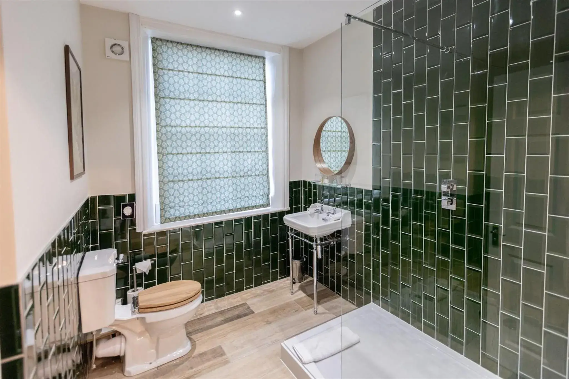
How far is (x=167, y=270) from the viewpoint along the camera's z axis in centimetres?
255

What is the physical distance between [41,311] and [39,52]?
93 cm

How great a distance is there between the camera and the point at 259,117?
3049 mm

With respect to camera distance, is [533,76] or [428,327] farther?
[428,327]

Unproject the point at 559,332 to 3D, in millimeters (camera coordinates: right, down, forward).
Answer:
(1404, 733, 1476)

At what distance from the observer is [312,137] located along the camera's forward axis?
3.10 meters

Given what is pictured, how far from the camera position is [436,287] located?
2010 mm

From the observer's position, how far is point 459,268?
1.87 meters

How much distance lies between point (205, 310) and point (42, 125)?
2057 mm

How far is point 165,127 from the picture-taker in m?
2.55

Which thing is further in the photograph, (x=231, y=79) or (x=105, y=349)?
(x=231, y=79)

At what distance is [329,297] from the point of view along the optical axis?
283 centimetres

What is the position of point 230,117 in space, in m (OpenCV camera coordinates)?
(-0.54, -0.71, 2.87)

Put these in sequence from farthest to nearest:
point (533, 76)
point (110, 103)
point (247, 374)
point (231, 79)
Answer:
point (231, 79) > point (110, 103) > point (247, 374) > point (533, 76)

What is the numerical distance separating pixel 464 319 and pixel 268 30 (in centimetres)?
273

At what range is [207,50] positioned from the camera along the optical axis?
2.70 meters

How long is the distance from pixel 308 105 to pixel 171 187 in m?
1.66

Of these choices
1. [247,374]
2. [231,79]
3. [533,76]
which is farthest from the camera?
[231,79]

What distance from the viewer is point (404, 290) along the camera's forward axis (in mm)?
2223

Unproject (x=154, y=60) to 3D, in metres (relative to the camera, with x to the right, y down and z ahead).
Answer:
(-1.11, -1.10, 2.47)

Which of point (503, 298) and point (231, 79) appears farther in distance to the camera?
point (231, 79)

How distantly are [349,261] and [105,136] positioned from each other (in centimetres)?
230

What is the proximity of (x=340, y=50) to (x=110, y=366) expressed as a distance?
312 cm
